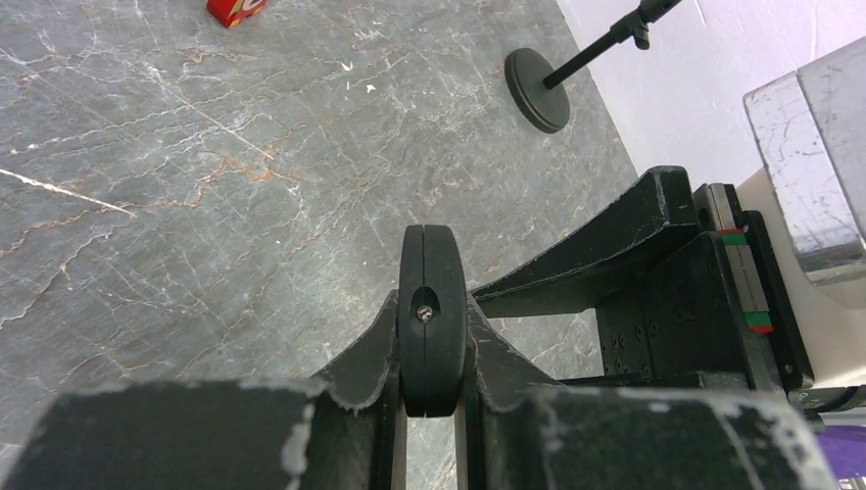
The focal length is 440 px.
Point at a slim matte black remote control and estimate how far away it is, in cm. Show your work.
Pixel: (430, 265)
Endpoints: (431, 225), (431, 417)
Apparent size = 417 − 225 = 192 px
Real size ≈ 3.9 cm
Depth = focal length × real size ÷ apparent size = 440 × 3.9 ÷ 192 = 8.9 cm
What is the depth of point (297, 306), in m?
0.269
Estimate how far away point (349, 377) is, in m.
0.081
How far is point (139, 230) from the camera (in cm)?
22.4
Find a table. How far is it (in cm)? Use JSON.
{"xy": [183, 183], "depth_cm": 24.5}
